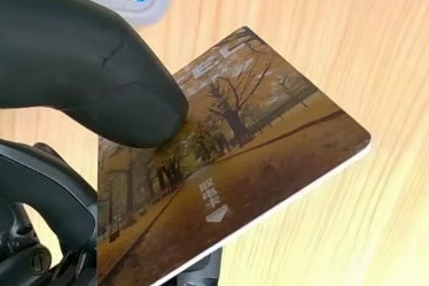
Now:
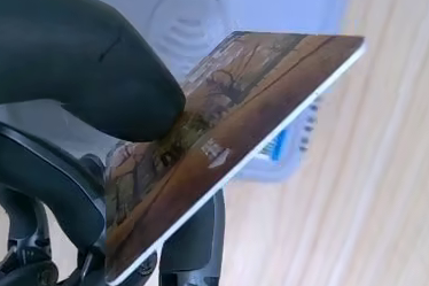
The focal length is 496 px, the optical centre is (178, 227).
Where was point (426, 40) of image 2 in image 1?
out of view
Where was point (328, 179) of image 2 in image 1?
[193, 28]
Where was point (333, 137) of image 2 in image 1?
out of view
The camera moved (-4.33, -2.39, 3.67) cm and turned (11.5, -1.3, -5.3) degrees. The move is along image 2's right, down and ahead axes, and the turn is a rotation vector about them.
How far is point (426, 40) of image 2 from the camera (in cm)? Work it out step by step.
Match in image 1: out of view, so can't triangulate
Estimated depth ~ 18.9 cm
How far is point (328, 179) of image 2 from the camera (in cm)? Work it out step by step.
Match in image 1: (193, 28)
Lens distortion: small
Without the rotation = (193, 28) rotated by (-11.5, 1.3, 5.3) degrees = (216, 139)
Shift in x = 216 - 328 = -112 px
Pixels from centre = 216 - 178 = 38 px
Depth = (focal length * move right - pixels from centre * move ahead) / shift = (496 * (-4.33) - 38 * 3.67) / (-112) = (-2147.68 - 139.46) / (-112) = -2287.14 / (-112) = 20.4 cm
